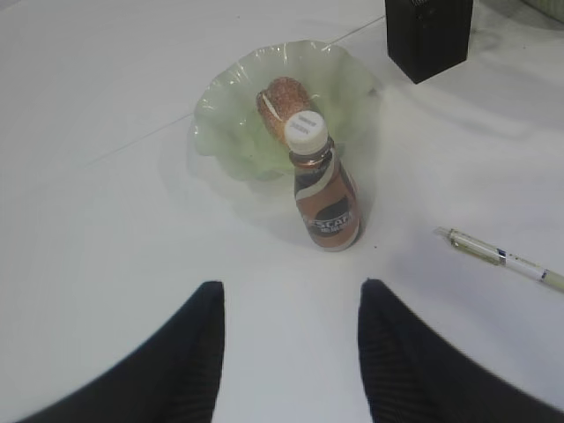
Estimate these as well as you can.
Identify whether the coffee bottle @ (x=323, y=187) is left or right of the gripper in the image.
right
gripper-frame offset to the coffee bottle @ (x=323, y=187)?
3.0 cm right, 4.8 cm down, 23.8 cm forward.
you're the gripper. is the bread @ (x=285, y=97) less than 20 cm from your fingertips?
Nope.
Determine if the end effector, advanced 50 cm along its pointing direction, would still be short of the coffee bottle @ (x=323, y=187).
Nope.
